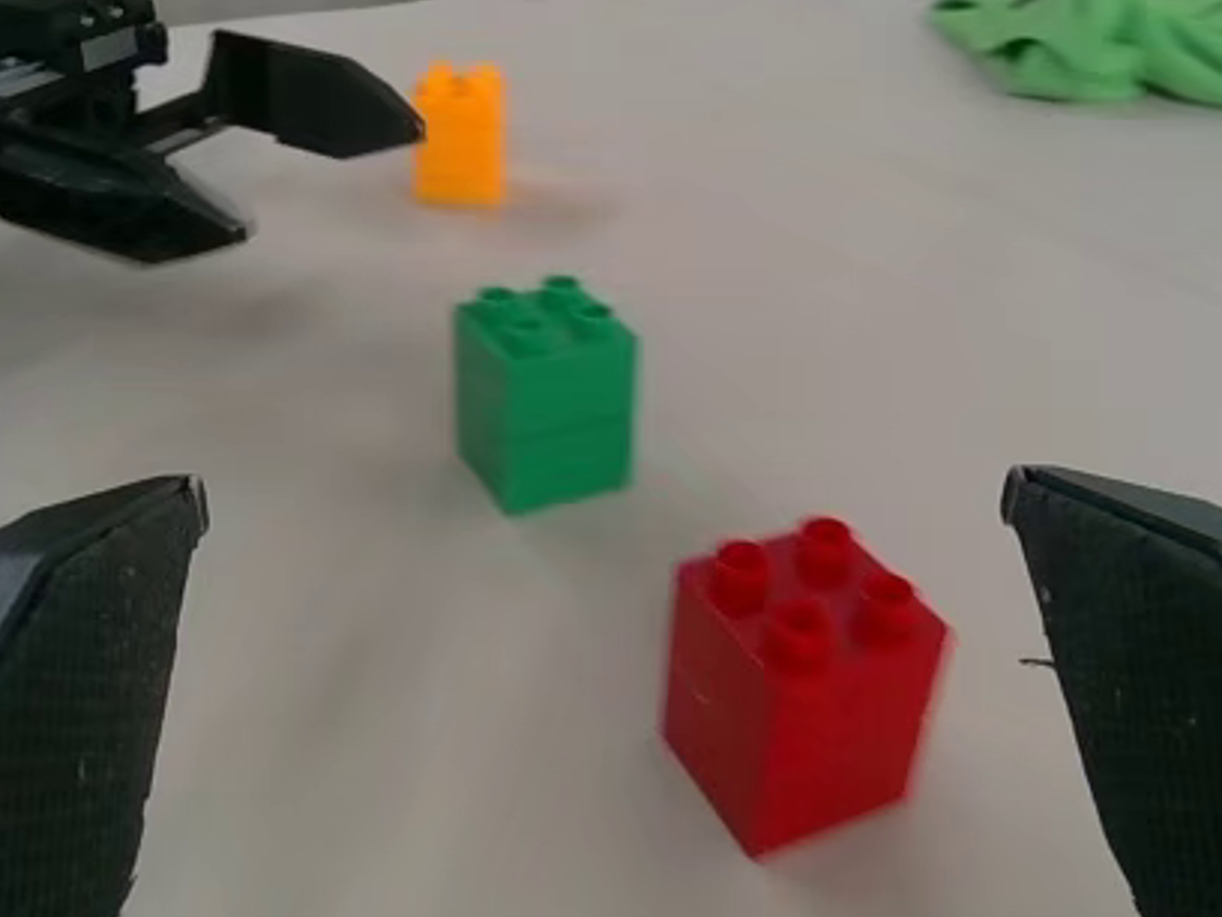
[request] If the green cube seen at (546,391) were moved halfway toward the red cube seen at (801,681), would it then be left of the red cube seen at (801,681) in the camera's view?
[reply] yes
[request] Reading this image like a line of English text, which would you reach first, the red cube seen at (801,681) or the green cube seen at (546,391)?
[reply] the green cube
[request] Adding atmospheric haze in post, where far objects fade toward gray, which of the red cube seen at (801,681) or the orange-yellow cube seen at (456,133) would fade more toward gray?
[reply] the orange-yellow cube
